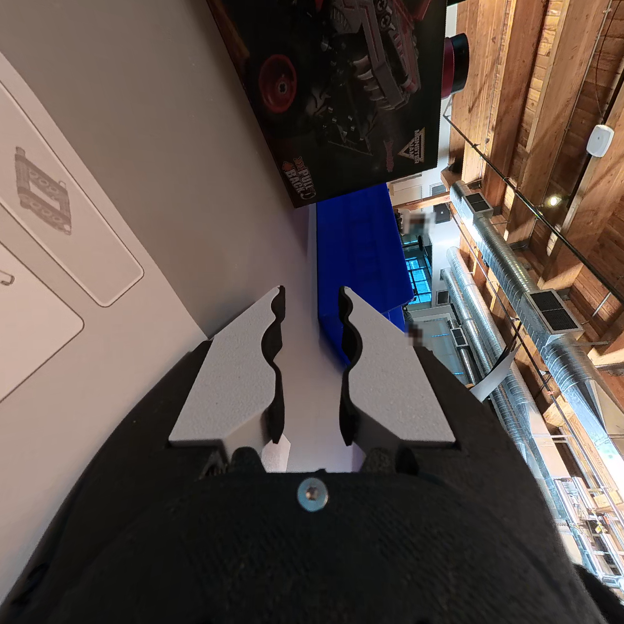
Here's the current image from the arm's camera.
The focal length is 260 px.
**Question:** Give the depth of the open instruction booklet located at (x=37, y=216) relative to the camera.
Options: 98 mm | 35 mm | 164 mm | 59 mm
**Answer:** 59 mm

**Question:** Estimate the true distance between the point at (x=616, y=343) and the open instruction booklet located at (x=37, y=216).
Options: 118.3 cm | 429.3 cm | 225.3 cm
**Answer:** 429.3 cm

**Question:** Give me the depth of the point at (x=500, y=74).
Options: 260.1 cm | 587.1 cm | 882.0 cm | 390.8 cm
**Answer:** 390.8 cm

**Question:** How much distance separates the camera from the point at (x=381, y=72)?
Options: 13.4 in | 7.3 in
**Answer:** 7.3 in

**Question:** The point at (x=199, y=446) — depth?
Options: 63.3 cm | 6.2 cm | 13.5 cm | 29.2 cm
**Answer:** 6.2 cm

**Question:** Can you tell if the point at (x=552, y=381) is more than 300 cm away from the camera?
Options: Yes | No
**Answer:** Yes

